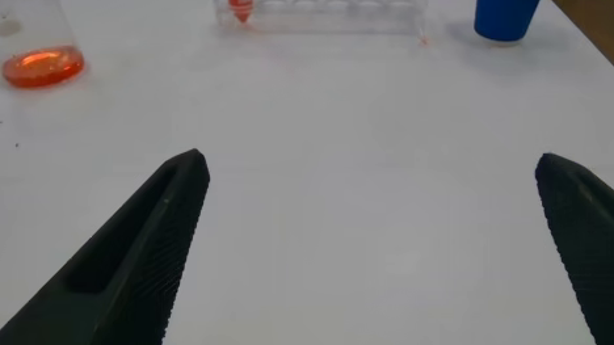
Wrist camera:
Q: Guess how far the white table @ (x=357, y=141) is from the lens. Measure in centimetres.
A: 36.1 cm.
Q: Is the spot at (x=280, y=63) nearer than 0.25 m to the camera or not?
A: No.
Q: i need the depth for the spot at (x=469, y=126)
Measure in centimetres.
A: 36.9 cm.
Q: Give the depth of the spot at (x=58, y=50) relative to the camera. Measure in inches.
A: 16.9 in.
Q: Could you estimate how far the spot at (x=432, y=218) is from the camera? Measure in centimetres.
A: 29.4 cm.
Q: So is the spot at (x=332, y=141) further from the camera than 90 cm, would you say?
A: No.
